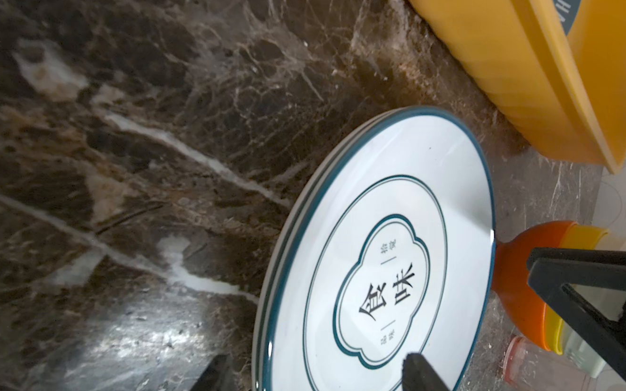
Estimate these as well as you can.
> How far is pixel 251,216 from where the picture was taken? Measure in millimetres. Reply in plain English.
Seen from the camera, pixel 251,216 lies at a depth of 139 millimetres.
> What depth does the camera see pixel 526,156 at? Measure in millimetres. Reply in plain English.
Pixel 526,156 lies at roughly 341 millimetres from the camera.
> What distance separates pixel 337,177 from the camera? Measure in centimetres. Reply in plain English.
Pixel 337,177 appears at a camera distance of 12.7 centimetres.
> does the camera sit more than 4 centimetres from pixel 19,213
Yes
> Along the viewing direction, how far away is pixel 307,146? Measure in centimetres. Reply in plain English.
The range from the camera to pixel 307,146 is 15.3 centimetres.
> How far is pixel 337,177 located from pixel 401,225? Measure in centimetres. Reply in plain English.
Straight-line distance, pixel 337,177 to pixel 401,225: 8.0 centimetres.
